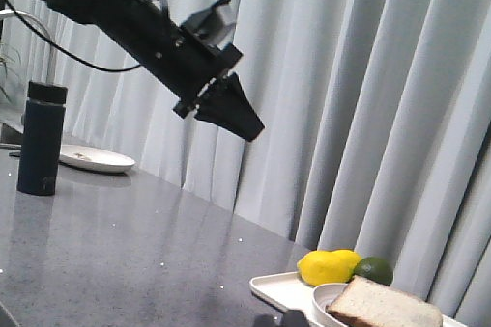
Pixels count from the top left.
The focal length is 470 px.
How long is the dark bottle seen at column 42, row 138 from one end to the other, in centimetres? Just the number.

21.5

